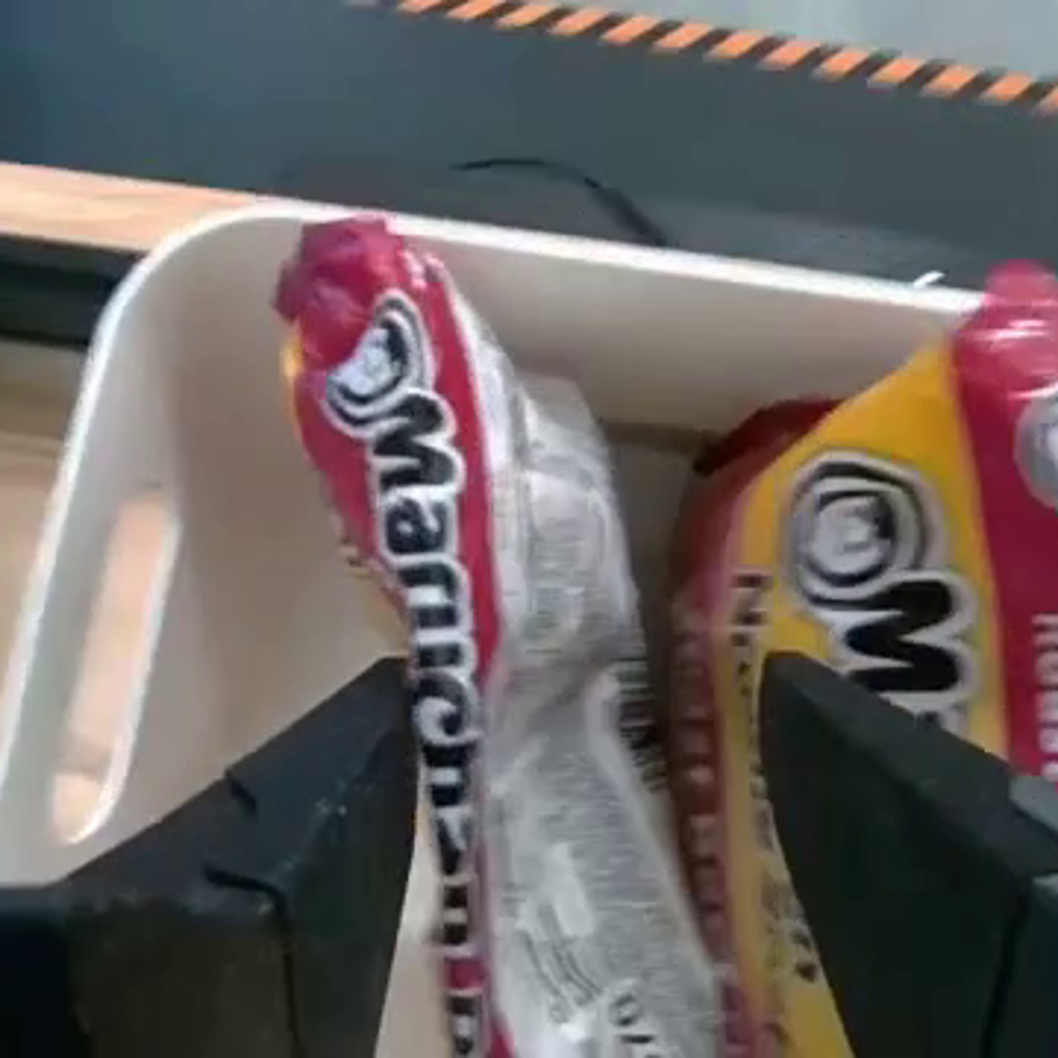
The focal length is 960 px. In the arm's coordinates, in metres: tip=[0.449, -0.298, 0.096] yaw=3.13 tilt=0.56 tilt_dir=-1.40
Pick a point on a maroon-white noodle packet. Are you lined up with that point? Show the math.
Maroon-white noodle packet: pixel (477, 677)
Going straight down, the gripper lands at: (603, 695)
Gap right in the image ≈ -0.012 m
Gap up in the image ≈ 0.001 m
Image right, in the arm's axes = (cos(yaw), sin(yaw)) = (cos(3.13), sin(3.13)) = (-1.000, 0.012)
Image up, in the arm's axes = (-sin(yaw), cos(yaw)) = (-0.012, -1.000)
Move = gap right × image right + gap up × image up = -0.012 × (-1.000, 0.012) + 0.001 × (-0.012, -1.000) = (0.012, -0.001) m
Goal = tip + move = (0.449, -0.298) + (0.012, -0.001) = (0.461, -0.299) m
Length of the move = √(0.012² + (-0.001)²) = 0.012 m
Lined up (within 0.02 m)? 0.012 < 0.02, so yes
